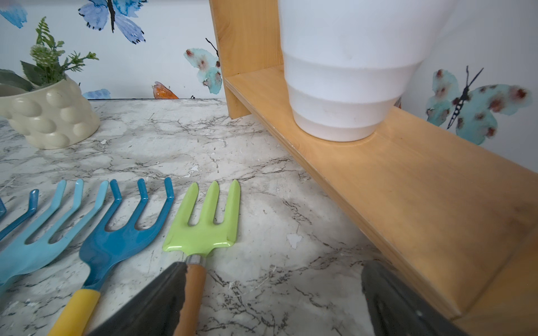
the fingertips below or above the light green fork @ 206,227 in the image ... below
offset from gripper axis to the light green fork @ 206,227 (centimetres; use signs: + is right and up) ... (-6.6, -5.0)
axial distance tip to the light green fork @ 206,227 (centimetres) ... 8.5
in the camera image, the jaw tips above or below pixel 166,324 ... above
